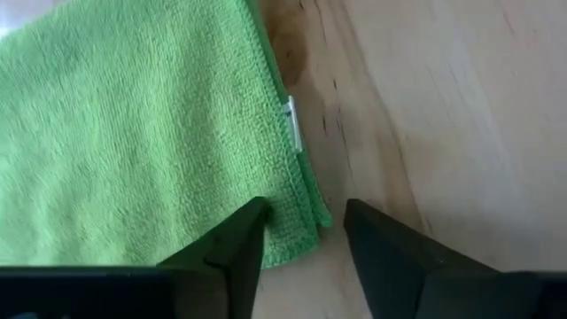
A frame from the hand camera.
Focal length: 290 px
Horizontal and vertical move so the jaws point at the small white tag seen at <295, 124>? left 0.7 centimetres, up 3.4 centimetres
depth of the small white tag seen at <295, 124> 9.8 centimetres
